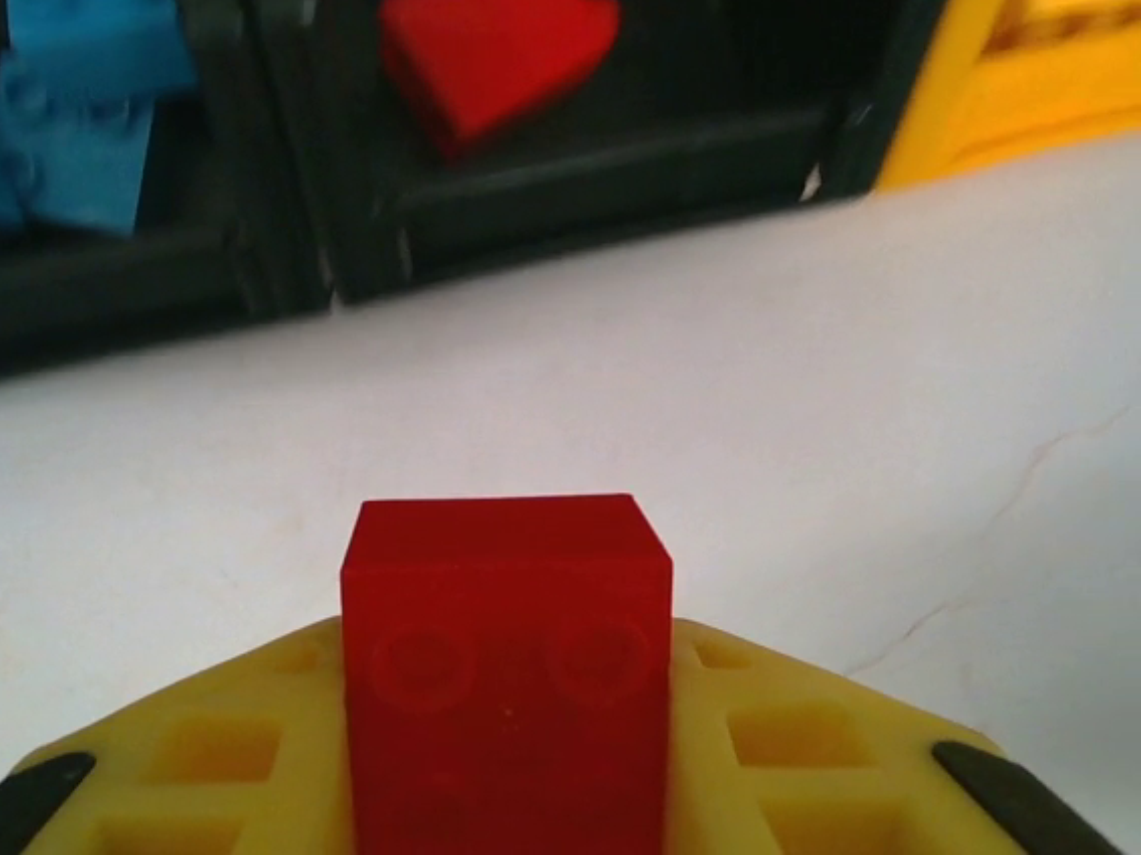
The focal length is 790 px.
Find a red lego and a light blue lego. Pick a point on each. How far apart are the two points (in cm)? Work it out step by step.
Red lego: at (508, 628), depth ≈ 7.3 cm
Light blue lego: at (75, 155), depth ≈ 16.2 cm
Difference in the image plane ≈ 11.1 cm
Depth difference = 16.2 − 7.3 = 8.9 cm
Total distance = √(difference in the image plane² + depth difference²) = √(11.1² + 8.9²) = 14.2 cm
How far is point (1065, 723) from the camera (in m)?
0.214
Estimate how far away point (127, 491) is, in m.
0.185
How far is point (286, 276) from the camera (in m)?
0.150
